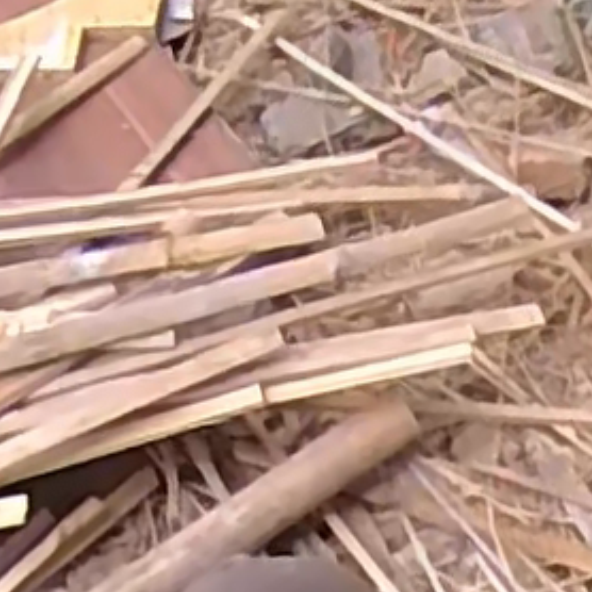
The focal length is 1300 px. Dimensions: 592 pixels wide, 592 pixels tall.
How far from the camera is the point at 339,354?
0.975 m

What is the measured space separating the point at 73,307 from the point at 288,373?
189 mm

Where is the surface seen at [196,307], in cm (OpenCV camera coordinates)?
(-7.8, 0.9, 102.5)

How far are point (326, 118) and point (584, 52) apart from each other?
0.312m

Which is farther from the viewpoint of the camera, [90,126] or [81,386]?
[90,126]

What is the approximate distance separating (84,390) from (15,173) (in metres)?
0.369

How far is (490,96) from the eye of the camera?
4.559ft

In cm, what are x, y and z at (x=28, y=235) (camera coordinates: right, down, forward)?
(-23.2, -5.3, 112.0)

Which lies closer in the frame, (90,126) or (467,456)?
(467,456)

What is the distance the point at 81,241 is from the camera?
43.39 inches

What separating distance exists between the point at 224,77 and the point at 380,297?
0.404 meters

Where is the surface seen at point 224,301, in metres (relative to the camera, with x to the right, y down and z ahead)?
(-0.057, 0.004, 1.034)

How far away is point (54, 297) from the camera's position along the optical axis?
3.412 feet

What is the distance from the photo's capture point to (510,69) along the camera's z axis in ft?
4.588

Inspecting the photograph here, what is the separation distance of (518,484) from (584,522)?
0.186 feet

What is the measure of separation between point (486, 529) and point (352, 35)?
0.623 m

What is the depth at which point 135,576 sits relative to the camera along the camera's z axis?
3.074 ft

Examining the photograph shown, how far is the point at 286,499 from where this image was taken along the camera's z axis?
38.83 inches

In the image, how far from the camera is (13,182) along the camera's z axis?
1267 mm

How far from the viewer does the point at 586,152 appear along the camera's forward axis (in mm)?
1303
